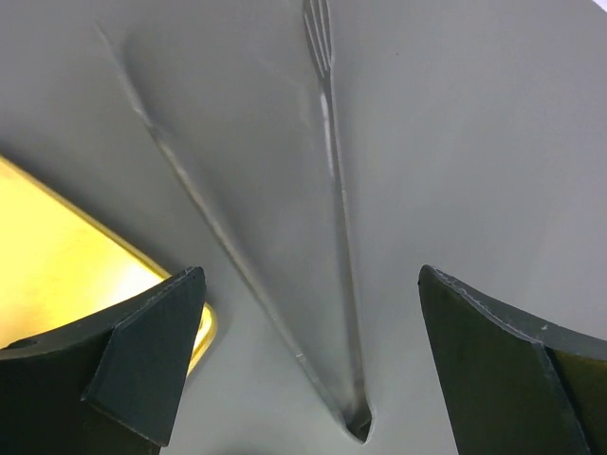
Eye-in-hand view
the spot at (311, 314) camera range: 24 cm
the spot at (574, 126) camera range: 27 cm
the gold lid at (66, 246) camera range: 21 cm
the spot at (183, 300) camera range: 13 cm
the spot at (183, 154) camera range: 23 cm
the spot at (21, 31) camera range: 21 cm
